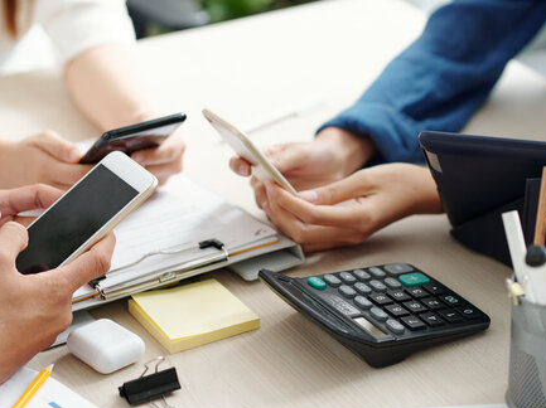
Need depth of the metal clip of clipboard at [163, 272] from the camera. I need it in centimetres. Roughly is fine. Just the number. 104
